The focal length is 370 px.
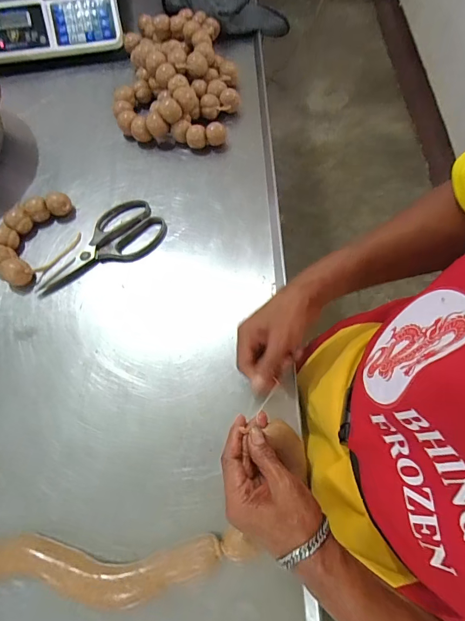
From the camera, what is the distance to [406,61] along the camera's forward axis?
1392 millimetres

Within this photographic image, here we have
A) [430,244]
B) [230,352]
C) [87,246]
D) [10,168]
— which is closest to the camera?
[430,244]

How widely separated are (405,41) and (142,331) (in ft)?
5.08

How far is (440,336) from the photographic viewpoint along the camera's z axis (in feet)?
0.74

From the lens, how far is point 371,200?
60.02 inches

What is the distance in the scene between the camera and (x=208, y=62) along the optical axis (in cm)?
63.8

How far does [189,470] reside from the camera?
0.44 m

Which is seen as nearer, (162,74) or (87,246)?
(87,246)

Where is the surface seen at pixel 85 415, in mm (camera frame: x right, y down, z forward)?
(-184, 129, 475)

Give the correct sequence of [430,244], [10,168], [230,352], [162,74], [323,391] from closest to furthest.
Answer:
[430,244]
[323,391]
[230,352]
[162,74]
[10,168]

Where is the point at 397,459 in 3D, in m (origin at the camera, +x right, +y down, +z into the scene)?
(0.112, 0.100, 0.251)

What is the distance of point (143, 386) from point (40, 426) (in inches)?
5.18

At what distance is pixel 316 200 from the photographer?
151.3 cm

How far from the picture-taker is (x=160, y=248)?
1.827ft

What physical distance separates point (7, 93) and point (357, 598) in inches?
34.57

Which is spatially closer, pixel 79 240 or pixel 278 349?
pixel 278 349

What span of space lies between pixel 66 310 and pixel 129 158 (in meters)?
0.28

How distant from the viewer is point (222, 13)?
0.69 meters

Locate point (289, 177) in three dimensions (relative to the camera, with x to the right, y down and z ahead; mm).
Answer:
(242, -563, 1522)

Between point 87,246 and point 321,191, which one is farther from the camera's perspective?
point 321,191

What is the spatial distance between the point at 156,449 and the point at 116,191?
40.2 centimetres

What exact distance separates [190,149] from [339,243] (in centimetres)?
73.8

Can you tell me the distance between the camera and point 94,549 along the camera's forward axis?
42.0 centimetres
